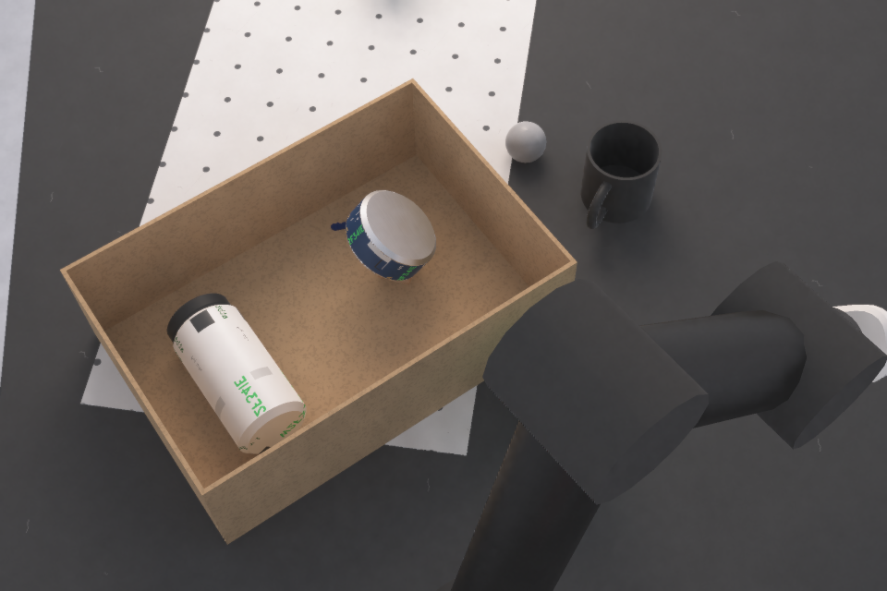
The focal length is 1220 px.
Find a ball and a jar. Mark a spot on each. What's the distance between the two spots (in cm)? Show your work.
Ball: pixel (526, 141), depth ≈ 125.2 cm
Jar: pixel (236, 373), depth ≈ 108.4 cm
Gap across the image ≈ 35.2 cm
Depth gap = 125.2 − 108.4 = 16.8 cm
Straight-line distance = √(gap across the image² + depth gap²) = √(35.2² + 16.8²) = 39.0 cm
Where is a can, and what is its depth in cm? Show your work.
Location: (390, 235)
Opposite edges: (359, 204), (421, 266)
Size in the image = √((421 − 359)² + (266 − 204)²) = 88 px
Physical size ≈ 8.1 cm
Depth = focal length × physical size ÷ size in the image = 1220 × 8.1 ÷ 88 = 112.3 cm
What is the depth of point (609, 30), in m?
1.38
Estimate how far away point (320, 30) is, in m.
1.38
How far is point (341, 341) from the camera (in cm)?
117.8
